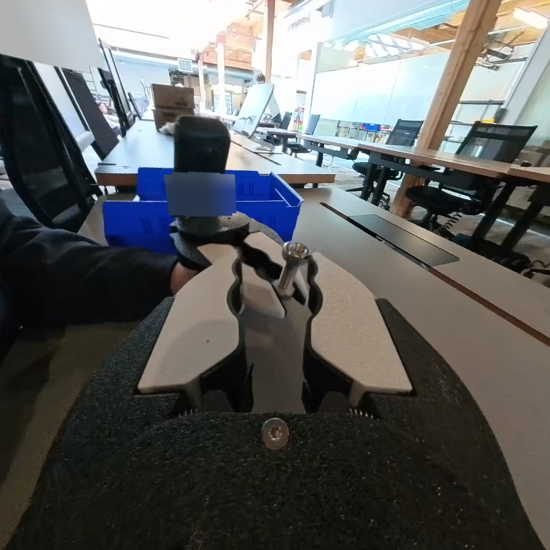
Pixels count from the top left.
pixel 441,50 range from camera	340.1 centimeters
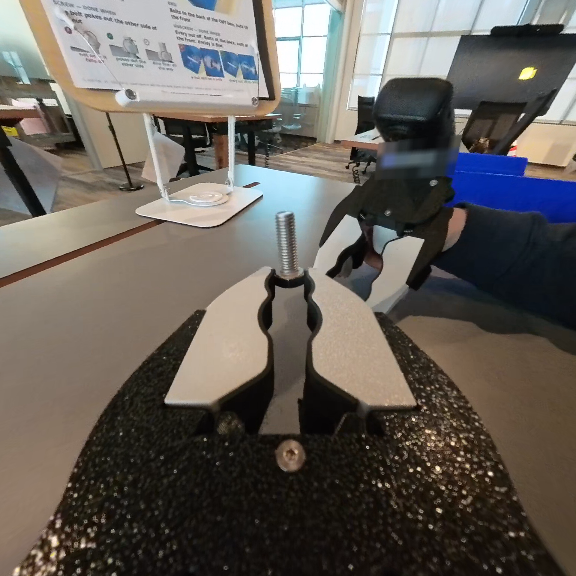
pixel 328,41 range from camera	494.7 centimeters
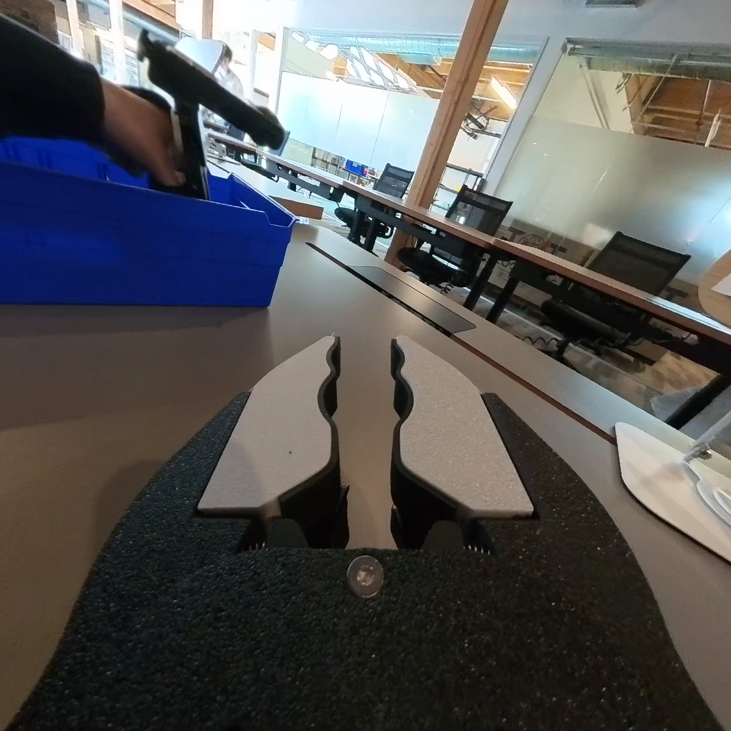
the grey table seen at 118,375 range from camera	20.6 centimeters
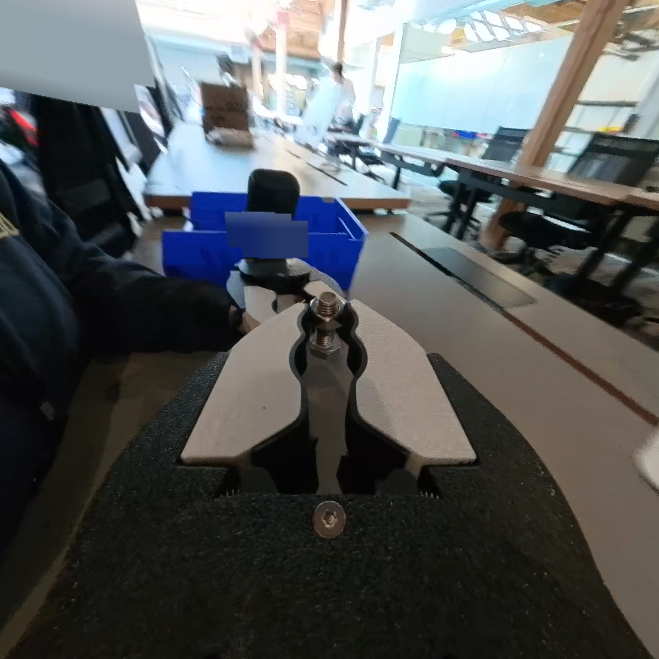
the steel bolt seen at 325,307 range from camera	12.2 centimeters
